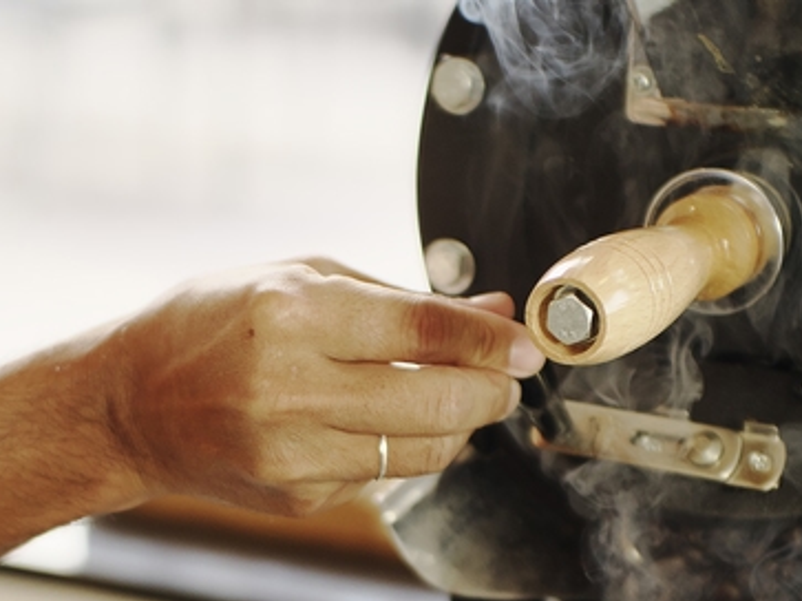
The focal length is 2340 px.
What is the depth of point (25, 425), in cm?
88.6
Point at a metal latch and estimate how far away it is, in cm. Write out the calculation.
Location: (674, 445)
Endpoints: (533, 431), (787, 462)
Span in pixels = sqrt((787 - 533)^2 + (462 - 431)^2) = 256 px
Actual span: about 9.3 cm
Distance = focal length * actual span / span in pixels = 2340 * 9.3 / 256 = 85.0 cm
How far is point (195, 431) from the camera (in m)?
0.841
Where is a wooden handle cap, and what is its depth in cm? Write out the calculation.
Location: (644, 279)
Endpoints: (533, 336), (756, 219)
Span in pixels = sqrt((756 - 533)^2 + (336 - 219)^2) = 252 px
Actual span: about 8.0 cm
Distance = focal length * actual span / span in pixels = 2340 * 8.0 / 252 = 74.3 cm
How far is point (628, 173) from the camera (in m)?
0.832
